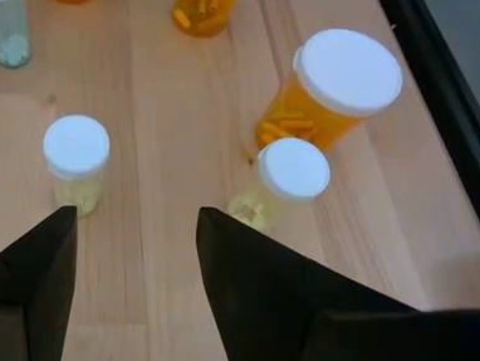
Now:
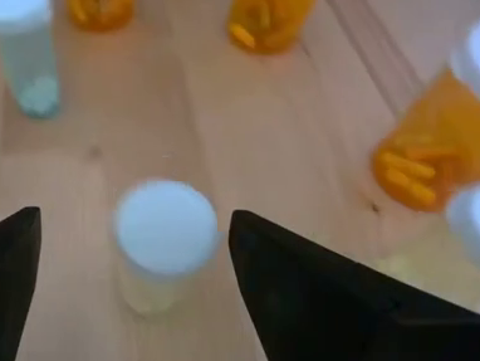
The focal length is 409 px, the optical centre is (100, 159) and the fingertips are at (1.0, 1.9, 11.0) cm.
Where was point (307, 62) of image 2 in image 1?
[228, 45]
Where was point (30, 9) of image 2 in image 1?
out of view
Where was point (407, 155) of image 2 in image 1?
[279, 125]
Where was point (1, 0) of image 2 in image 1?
out of view
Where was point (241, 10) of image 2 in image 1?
out of view
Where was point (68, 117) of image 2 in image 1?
[34, 69]
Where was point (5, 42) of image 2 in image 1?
out of view
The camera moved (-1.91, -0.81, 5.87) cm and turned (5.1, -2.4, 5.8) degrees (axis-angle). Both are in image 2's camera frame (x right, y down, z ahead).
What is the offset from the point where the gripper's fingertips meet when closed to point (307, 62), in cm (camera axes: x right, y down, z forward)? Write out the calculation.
Match in image 1: (228, 45)
Lens distortion: small
Without the rotation = (228, 45) rotated by (-5.1, 2.4, -5.8) degrees = (234, 69)
Parallax in x = 234 - 307 = -73 px
Pixels from centre = 234 - 100 = 134 px
Depth = (focal length * move right - pixels from centre * move ahead) / parallax = (409 * (-1.91) - 134 * 5.87) / (-73) = (-781.19 - 786.58) / (-73) = -1567.77 / (-73) = 21.5 cm
Right of the camera: about 11.0 cm
Down from the camera: about -5.2 cm
Offset = (right, down, depth) - fingertips = (11.0, -5.2, 21.5) - (1.0, 1.9, 11.0) = (10.0, -7.1, 10.5) cm
Would the fingertips close on that exact spot? no
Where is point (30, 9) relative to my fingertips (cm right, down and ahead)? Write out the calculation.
Match in image 1: out of view, so can't triangulate
Estimated depth: about 15.4 cm
Right of the camera = (x - centre x) * depth / focal length = (30 - 100) * 15.4 / 409 = -2.6 cm
Down from the camera = (y - centre y) * depth / focal length = (9 - 159) * 15.4 / 409 = -5.6 cm
Offset = (right, down, depth) - fingertips = (-2.6, -5.6, 15.4) - (1.0, 1.9, 11.0) = (-3.6, -7.5, 4.4) cm
Would the fingertips close on that exact spot? no
